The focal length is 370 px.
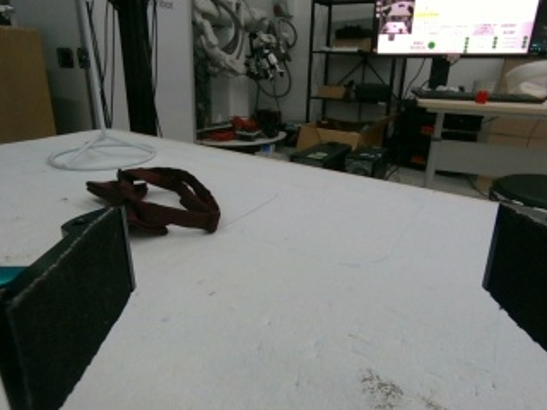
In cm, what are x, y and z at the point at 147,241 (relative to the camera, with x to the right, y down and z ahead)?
(-9.5, 2.8, 27.9)

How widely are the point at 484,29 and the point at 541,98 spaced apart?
0.363 meters

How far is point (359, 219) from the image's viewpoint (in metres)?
0.328

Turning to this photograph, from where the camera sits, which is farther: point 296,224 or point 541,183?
point 541,183

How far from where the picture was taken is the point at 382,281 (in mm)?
238

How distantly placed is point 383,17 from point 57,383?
5.979 feet

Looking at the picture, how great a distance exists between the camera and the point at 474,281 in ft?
0.783

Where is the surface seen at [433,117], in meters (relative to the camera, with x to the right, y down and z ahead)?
(1.105, -0.609, 2.580)

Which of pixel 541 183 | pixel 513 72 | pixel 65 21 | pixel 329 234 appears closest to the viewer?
pixel 329 234

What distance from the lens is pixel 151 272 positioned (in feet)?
0.784

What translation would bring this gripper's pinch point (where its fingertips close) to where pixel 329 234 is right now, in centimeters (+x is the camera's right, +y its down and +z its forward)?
(3.7, 1.7, 18.5)

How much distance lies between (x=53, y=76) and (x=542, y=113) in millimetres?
1829

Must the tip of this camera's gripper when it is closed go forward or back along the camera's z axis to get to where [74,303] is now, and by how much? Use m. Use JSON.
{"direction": "back", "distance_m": 0.045}

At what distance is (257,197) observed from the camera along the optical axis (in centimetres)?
37.4

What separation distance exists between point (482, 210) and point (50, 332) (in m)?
0.379

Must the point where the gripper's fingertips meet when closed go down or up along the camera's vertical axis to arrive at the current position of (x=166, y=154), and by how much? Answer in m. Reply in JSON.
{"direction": "up", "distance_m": 0.079}

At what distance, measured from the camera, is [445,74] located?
5.487 feet

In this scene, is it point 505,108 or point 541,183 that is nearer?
point 541,183

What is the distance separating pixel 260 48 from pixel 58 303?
3088 millimetres

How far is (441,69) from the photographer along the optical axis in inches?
65.41

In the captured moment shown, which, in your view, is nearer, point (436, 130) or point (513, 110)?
point (513, 110)

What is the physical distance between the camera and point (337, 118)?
10.427 feet

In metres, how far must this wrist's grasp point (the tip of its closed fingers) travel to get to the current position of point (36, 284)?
0.071

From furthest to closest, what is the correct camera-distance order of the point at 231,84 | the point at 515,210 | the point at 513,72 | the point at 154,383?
the point at 231,84 → the point at 513,72 → the point at 154,383 → the point at 515,210

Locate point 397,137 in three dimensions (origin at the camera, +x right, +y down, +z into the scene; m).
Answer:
(0.911, -0.497, 2.747)

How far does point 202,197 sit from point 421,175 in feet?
7.936

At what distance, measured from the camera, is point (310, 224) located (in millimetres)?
315
